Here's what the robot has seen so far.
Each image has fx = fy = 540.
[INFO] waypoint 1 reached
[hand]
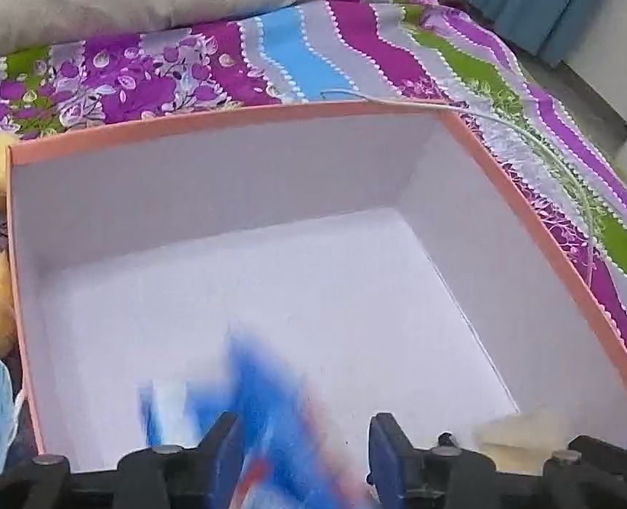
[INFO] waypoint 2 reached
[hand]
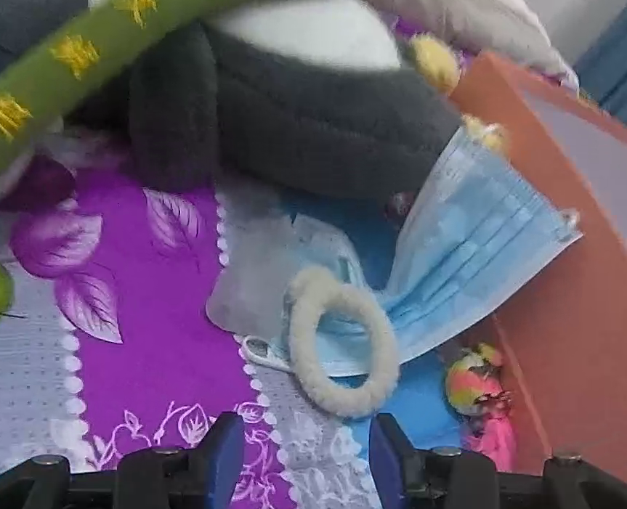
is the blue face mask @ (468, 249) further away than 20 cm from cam Yes
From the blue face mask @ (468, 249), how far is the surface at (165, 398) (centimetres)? 16.6 cm
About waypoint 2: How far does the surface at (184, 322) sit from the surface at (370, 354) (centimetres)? 9.1 cm
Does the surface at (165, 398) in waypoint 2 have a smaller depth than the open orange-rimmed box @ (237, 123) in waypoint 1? Yes
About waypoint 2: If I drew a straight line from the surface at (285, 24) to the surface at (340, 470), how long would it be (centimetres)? 21.8 cm
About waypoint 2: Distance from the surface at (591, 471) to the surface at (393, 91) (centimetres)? 21.8 cm
